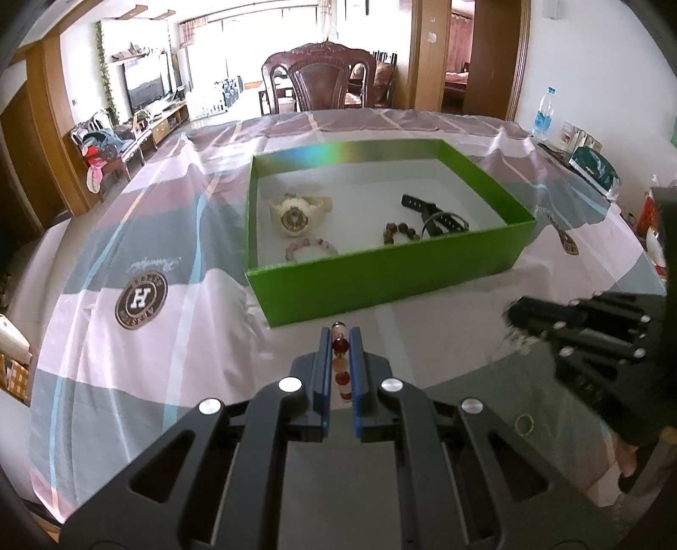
- how much further back is the spot at <405, 225> compared to the spot at <313, 419>
Tell me briefly.
- Depth difference is 23.2 cm.
- What depth does the camera see the spot at <481, 171> at? Tell me briefly.
- Somewhere near 27.9 cm.
- Does the camera see the spot at <279, 342> from a shorter distance than the spot at <542, 171>? Write 1 for yes and 0 for no.
- 1
- Out of the spot at <369, 76> and the spot at <461, 84>, which is closer in? Tell me briefly.
- The spot at <369, 76> is the nearer one.
- What's the spatial distance between the spot at <461, 84> and the spot at <542, 171>? Tell me briefly.
- 493.2 cm or so.
- From the spot at <279, 342>, how far is the spot at <313, 419>? Tell me briefly.
- I'd say 15.1 cm.
